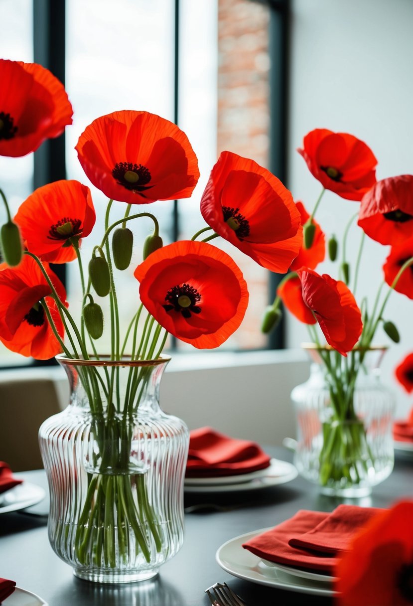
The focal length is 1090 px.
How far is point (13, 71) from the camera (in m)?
0.79
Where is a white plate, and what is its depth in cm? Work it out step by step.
Position in the image: (262, 571)
Edge pixels: (218, 549), (334, 595)
Apparent size = sqrt((334 - 218)^2 + (595 - 549)^2) = 125 px
Real size: about 10.8 cm
Distance = focal length * real size / apparent size = 1090 * 10.8 / 125 = 94.2 cm
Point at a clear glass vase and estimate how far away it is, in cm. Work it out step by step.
Position in the image: (115, 472)
Edge pixels: (111, 361), (118, 581)
Apparent size = sqrt((118 - 111)^2 + (581 - 361)^2) = 220 px
Real size: about 18.9 cm
Distance = focal length * real size / apparent size = 1090 * 18.9 / 220 = 93.6 cm
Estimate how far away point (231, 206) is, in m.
0.90
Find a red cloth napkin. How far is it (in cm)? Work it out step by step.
Position in the image: (334, 530)
Edge pixels: (291, 546), (376, 508)
Apparent size = sqrt((376 - 291)^2 + (546 - 508)^2) = 93 px
Real size: about 8.7 cm
Distance = focal length * real size / apparent size = 1090 * 8.7 / 93 = 102.0 cm
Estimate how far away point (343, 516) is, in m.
1.04
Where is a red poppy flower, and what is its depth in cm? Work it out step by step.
Position in the image: (137, 157)
Edge pixels: (78, 140), (198, 176)
Apparent size = sqrt((198 - 78)^2 + (176 - 140)^2) = 125 px
Real size: about 10.4 cm
Distance = focal length * real size / apparent size = 1090 * 10.4 / 125 = 90.7 cm
